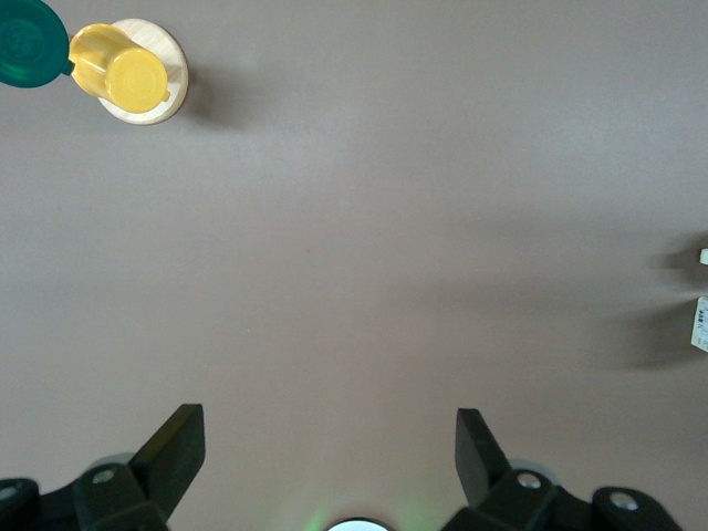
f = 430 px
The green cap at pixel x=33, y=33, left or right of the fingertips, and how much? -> left: 22.7 centimeters
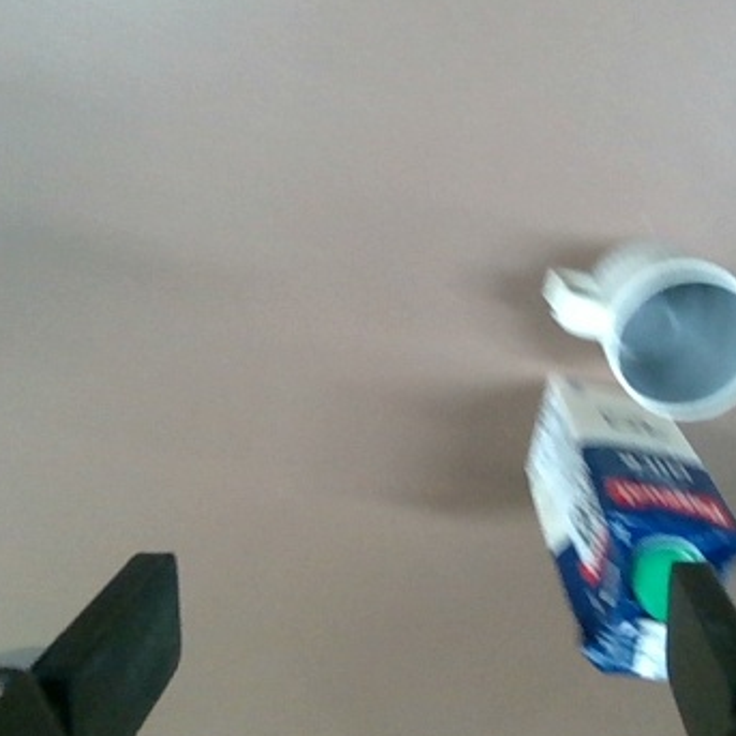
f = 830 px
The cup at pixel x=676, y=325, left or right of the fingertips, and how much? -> right: 13.8 centimeters
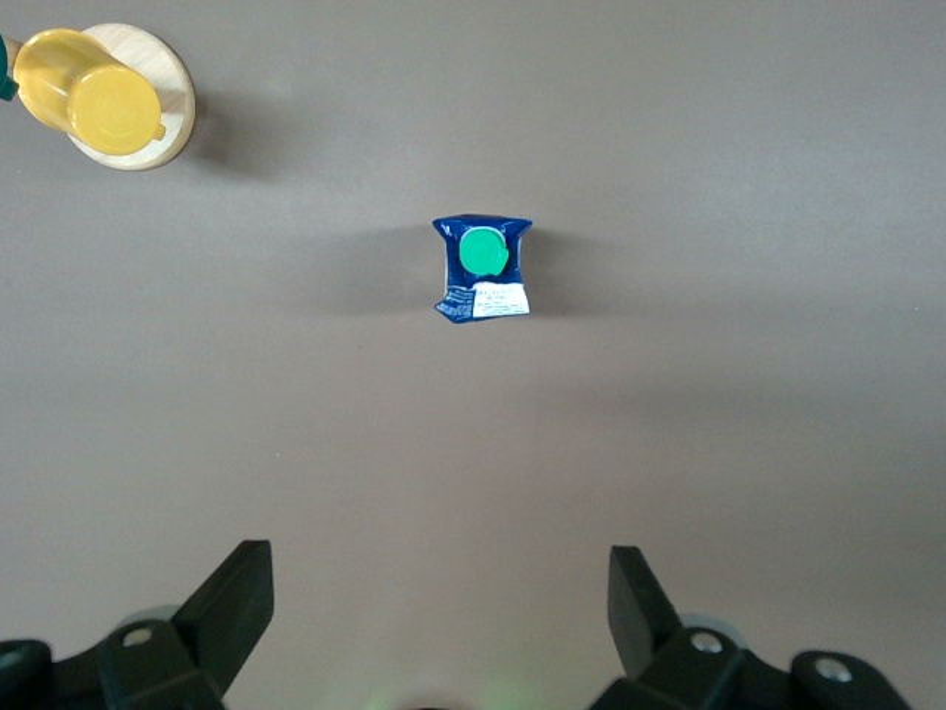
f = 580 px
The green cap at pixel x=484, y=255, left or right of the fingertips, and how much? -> right: 1.4 centimeters
